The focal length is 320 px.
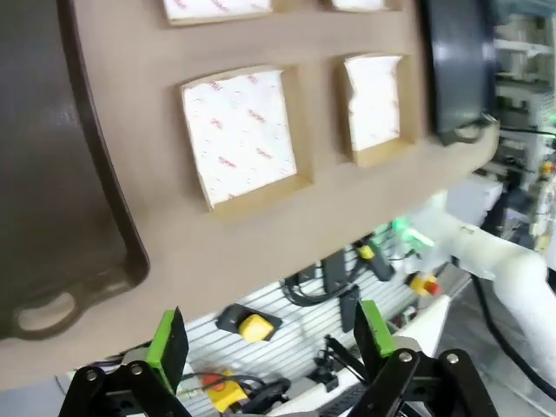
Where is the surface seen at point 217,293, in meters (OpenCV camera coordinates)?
(-0.077, 0.104, 0.392)

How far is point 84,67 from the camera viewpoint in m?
0.214

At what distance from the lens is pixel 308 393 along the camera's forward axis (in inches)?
30.83

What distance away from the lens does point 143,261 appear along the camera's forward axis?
0.301 meters

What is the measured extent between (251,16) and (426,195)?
44.5 centimetres

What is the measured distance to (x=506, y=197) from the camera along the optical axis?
5.746 ft

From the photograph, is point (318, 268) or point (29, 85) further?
point (318, 268)

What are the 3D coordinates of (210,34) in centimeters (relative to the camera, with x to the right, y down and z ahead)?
(-6.8, -18.1, 27.9)

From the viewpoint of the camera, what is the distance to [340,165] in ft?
1.383

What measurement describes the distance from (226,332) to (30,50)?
583mm

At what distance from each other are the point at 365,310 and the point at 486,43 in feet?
2.327

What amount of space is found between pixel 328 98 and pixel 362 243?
388mm

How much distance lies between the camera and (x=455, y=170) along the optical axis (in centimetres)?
58.6

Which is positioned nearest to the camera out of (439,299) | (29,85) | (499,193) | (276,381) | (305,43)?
(29,85)

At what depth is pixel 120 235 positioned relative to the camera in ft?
0.982

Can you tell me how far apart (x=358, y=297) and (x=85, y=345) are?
653 mm

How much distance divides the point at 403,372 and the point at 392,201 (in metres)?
0.453

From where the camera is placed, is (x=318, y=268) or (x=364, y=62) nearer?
(x=364, y=62)

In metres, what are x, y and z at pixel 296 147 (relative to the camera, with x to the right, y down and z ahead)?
(0.023, -0.077, 0.366)

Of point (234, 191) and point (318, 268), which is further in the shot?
point (318, 268)

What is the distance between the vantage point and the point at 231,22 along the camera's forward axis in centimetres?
28.4

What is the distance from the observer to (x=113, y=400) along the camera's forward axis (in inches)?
3.24

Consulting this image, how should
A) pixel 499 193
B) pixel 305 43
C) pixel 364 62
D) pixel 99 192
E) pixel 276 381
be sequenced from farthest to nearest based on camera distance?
pixel 499 193, pixel 276 381, pixel 364 62, pixel 305 43, pixel 99 192
